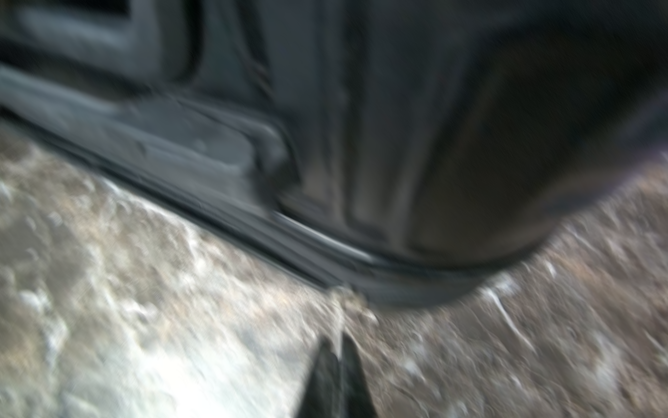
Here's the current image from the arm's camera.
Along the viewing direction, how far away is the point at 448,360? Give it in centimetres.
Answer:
18.2 cm
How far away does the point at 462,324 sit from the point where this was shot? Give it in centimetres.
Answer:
19.2 cm
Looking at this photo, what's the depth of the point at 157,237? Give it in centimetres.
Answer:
23.5 cm
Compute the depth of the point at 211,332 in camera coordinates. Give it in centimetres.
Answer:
19.6 cm
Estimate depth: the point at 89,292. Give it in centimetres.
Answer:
21.5 cm
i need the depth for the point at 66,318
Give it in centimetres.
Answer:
20.6 cm
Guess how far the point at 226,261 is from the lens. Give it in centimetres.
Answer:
22.2 cm
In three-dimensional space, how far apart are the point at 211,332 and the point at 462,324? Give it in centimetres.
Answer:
20.8 cm
